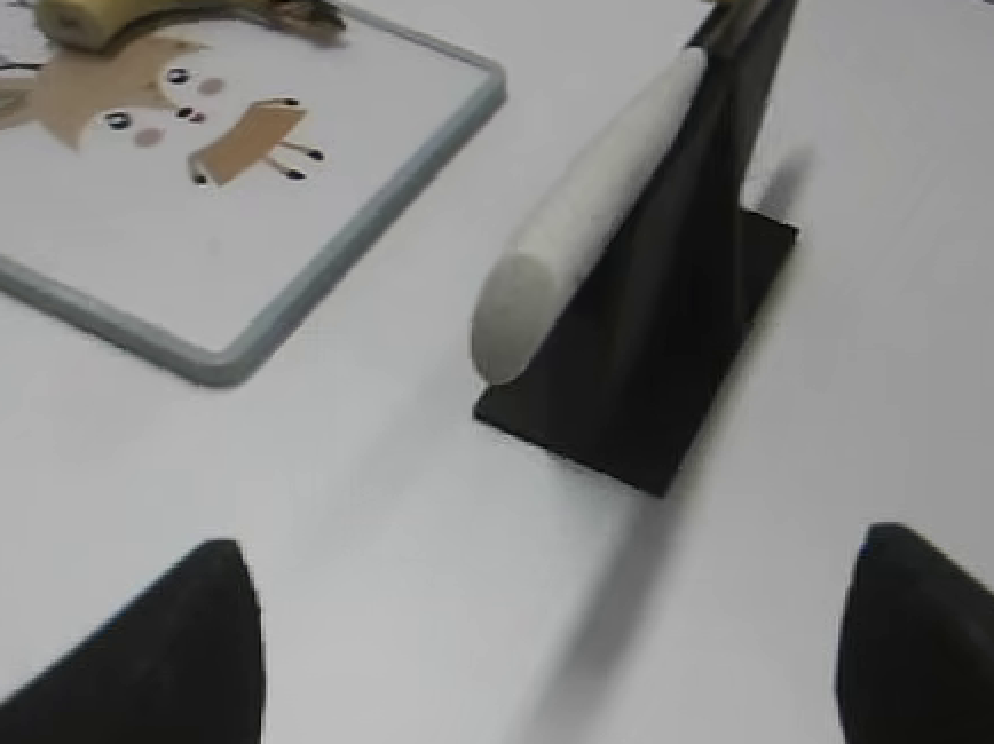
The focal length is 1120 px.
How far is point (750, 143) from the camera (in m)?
0.432
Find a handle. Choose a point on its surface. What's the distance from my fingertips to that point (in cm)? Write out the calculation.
Where the fingertips would meet: pixel (559, 624), depth ~ 12.1 cm
Handle: pixel (562, 236), depth ~ 26.6 cm
Forward = object depth - fingertip depth = 26.6 - 12.1 = 14.5 cm
Right of the fingertips ~ -0.1 cm
Down from the fingertips ~ -6.1 cm
Straight-line distance = sqrt(forward**2 + right**2 + down**2) = sqrt(14.5**2 + (-0.1)**2 + (-6.1)**2) = 15.7 cm
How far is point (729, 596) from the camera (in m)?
0.381
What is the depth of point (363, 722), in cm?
34.3
